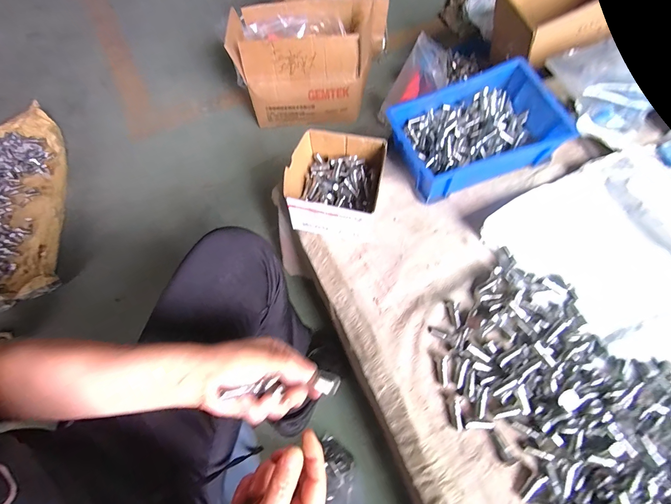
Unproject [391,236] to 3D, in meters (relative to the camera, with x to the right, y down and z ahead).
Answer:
(0.093, -0.024, 0.504)

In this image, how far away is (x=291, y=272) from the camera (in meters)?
0.777

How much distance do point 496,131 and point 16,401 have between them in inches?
26.40

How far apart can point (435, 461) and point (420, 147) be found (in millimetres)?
472

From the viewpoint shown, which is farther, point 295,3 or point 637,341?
point 295,3

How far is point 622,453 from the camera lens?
1.087 feet

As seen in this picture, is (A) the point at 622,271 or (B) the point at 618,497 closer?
(B) the point at 618,497

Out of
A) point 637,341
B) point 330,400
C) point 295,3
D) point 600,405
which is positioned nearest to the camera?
point 600,405

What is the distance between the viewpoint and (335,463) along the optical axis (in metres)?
0.591

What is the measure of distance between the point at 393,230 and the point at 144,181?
897 millimetres

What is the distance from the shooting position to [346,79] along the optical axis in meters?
0.938

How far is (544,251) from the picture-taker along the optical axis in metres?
0.484

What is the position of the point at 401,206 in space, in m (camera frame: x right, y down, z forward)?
(0.115, -0.077, 0.528)

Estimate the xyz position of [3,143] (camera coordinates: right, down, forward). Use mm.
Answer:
(-1172, -382, 1083)

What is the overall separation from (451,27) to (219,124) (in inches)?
41.82

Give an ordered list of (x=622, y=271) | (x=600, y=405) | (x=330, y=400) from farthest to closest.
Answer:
1. (x=330, y=400)
2. (x=622, y=271)
3. (x=600, y=405)

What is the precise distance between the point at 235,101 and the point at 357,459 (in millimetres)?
1227

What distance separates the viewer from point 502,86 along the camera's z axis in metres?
0.545

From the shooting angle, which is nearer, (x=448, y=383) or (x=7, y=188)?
(x=448, y=383)

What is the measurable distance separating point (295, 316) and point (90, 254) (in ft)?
2.271

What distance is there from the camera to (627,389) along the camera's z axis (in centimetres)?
37.5

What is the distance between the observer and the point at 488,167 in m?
0.496

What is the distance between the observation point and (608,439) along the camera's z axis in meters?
0.342
